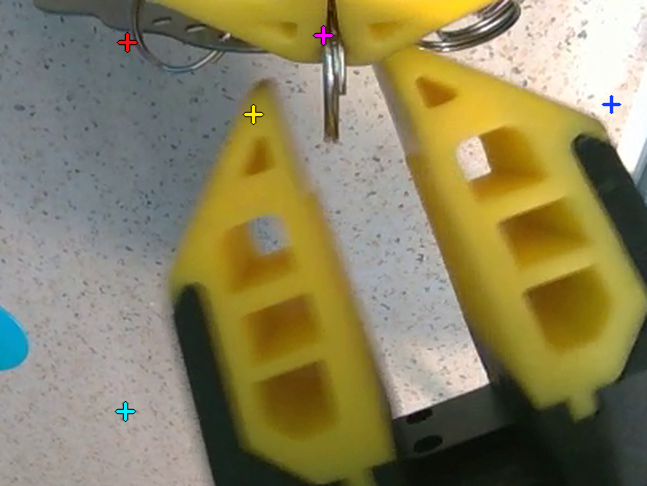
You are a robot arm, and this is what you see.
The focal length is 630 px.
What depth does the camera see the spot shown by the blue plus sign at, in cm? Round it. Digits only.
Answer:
29
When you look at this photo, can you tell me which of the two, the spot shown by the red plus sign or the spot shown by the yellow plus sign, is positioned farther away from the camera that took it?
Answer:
spot shown by the red plus sign
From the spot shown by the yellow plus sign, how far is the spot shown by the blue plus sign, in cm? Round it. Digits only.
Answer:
24
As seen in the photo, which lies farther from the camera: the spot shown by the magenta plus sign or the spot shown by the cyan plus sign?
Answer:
spot shown by the cyan plus sign
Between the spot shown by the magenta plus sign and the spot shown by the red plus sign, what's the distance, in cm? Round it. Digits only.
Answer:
24
